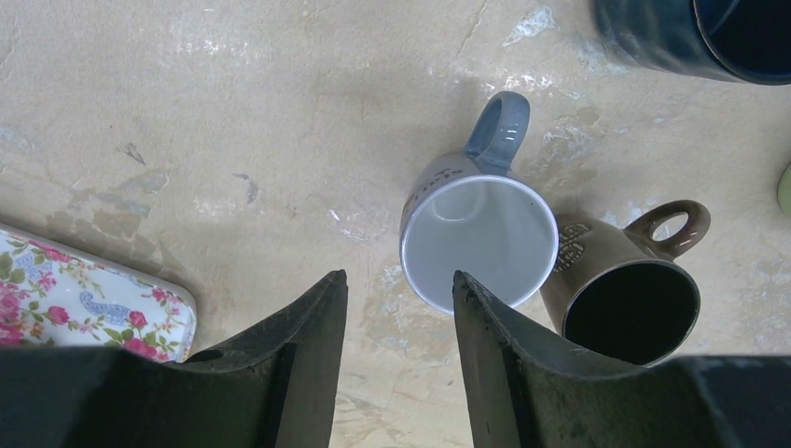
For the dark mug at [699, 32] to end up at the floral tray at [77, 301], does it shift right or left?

Left.

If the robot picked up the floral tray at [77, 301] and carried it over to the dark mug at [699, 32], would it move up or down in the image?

Up.

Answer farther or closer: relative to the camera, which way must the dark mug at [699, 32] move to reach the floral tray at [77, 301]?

Farther.

